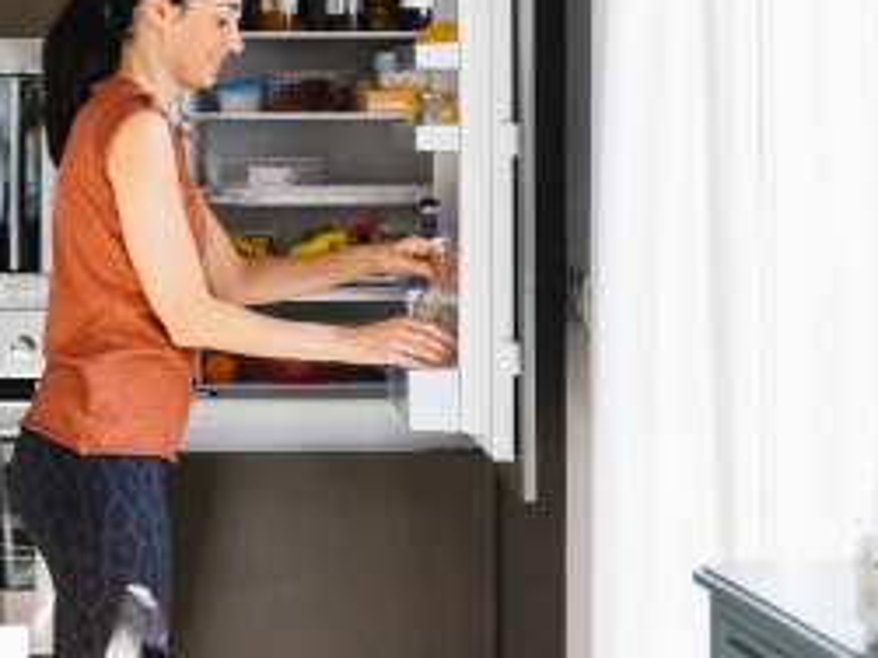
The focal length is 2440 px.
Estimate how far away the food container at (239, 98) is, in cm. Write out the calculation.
Edges: (215, 98), (264, 96)
True size: about 8.6 cm
Size in pixels = sqrt((264 - 215)^2 + (98 - 96)^2) = 49 px
Depth = focal length * true size / size in pixels = 2440 * 8.6 / 49 = 428.2 cm
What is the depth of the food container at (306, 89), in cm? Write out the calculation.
Edges: (267, 91), (357, 91)
True size: about 15.5 cm
Size in pixels = 357 - 267 = 90 px
Depth = focal length * true size / size in pixels = 2440 * 15.5 / 90 = 420.2 cm
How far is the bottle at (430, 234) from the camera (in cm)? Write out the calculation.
Edges: (432, 196), (433, 268)
True size: about 11.7 cm
Size in pixels = sqrt((433 - 432)^2 + (268 - 196)^2) = 72 px
Depth = focal length * true size / size in pixels = 2440 * 11.7 / 72 = 396.5 cm
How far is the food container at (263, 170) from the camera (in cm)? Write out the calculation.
Edges: (204, 170), (322, 174)
True size: about 20.9 cm
Size in pixels = sqrt((322 - 204)^2 + (174 - 170)^2) = 118 px
Depth = focal length * true size / size in pixels = 2440 * 20.9 / 118 = 432.2 cm
